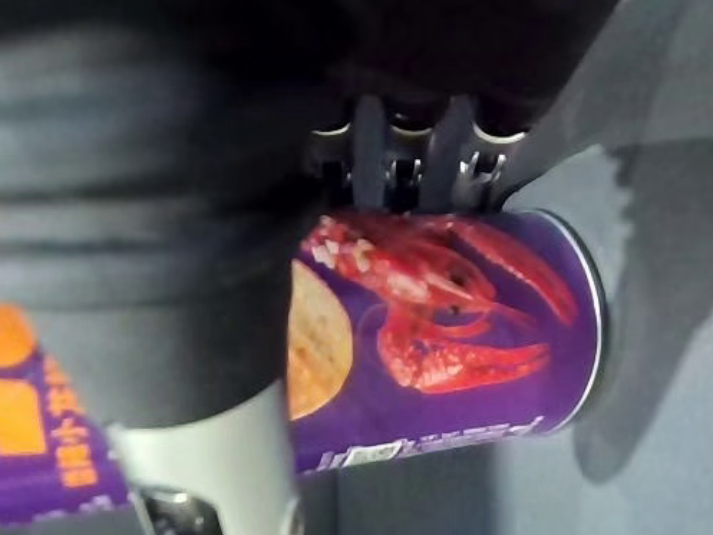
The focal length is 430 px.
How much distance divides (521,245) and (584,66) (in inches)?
1.64

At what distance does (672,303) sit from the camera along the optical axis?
0.09 meters

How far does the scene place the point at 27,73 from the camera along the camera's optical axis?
0.04 m

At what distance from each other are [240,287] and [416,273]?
0.131 ft

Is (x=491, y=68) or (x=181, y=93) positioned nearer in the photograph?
(x=181, y=93)

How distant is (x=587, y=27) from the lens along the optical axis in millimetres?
67

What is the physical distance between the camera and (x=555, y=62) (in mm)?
71

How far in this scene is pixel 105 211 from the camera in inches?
1.67

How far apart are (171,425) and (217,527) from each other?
1.8 cm

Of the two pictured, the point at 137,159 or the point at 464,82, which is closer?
the point at 137,159

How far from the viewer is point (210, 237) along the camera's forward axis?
4.6 cm

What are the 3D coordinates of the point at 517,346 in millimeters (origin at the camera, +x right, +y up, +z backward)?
(32, -16, -87)

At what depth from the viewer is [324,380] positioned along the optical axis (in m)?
0.07

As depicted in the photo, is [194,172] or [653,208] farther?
[653,208]

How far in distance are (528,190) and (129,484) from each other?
0.11 m

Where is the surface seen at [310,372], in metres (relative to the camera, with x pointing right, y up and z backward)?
(-0.007, -0.017, -0.069)

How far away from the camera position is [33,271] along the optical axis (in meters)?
0.04

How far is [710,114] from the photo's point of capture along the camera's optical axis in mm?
79

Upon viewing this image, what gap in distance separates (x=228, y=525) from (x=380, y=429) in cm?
3.0

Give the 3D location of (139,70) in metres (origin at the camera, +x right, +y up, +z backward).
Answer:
(-0.019, 0.017, -0.039)

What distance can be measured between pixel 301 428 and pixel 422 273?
1.39 inches
